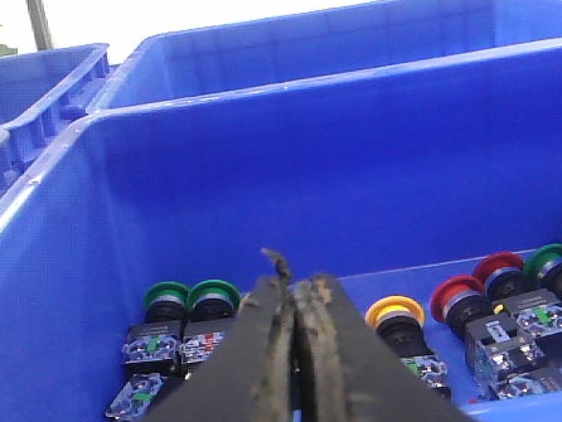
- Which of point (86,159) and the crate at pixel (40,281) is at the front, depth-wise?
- The crate at pixel (40,281)
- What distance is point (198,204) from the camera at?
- 44.6 cm
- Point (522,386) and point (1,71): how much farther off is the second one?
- 37.4 cm
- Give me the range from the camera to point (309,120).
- 42.3 cm
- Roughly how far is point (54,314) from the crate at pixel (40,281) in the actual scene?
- 1.9 cm
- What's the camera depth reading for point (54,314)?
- 31.3 cm
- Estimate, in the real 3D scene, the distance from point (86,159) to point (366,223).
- 20.3 cm
